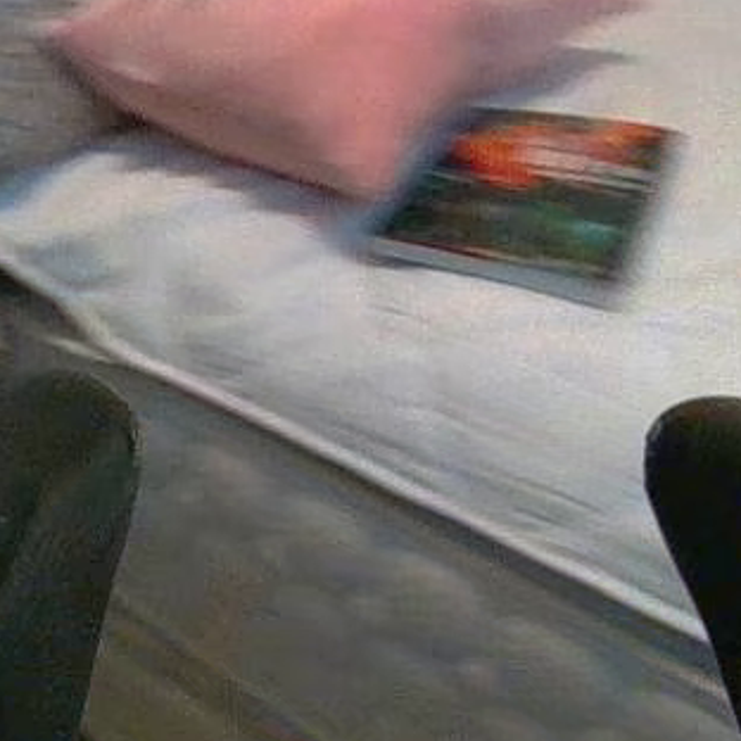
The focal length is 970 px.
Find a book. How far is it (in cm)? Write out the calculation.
Pixel: (537, 200)
Edge pixels: (417, 169), (647, 220)
Size in pixels = √((647 - 417)² + (220 - 169)²) = 236 px
Actual size ≈ 14.3 cm
Depth = focal length × actual size / size in pixels = 970 × 14.3 / 236 = 58.8 cm
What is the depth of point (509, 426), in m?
0.472
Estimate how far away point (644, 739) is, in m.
0.450
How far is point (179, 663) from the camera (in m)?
0.721
